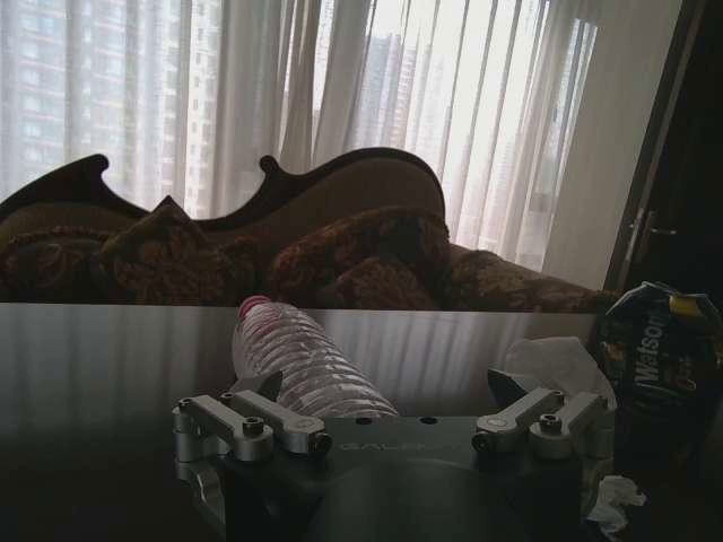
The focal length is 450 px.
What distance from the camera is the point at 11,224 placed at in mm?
1291

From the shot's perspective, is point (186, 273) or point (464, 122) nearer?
point (186, 273)

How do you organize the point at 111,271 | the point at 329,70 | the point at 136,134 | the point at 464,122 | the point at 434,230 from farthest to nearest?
the point at 464,122, the point at 329,70, the point at 136,134, the point at 434,230, the point at 111,271

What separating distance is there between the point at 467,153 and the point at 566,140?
78.7 cm

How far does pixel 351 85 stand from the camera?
2285 millimetres

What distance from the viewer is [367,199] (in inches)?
66.52

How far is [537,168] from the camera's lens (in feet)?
9.49

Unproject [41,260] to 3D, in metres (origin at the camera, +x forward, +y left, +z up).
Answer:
(1.160, 0.849, 0.033)

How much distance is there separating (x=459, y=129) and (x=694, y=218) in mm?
1258

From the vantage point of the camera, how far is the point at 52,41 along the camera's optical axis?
5.713ft

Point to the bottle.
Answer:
[304,365]

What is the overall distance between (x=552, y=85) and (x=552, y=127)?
253 mm

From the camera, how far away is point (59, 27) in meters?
1.74

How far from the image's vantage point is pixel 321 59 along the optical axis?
2186mm

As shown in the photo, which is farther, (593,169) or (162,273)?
(593,169)

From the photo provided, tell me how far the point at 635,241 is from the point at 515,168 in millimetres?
1053

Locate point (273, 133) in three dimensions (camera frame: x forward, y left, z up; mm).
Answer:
(2173, 436, 682)

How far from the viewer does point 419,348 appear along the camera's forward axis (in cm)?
43.0
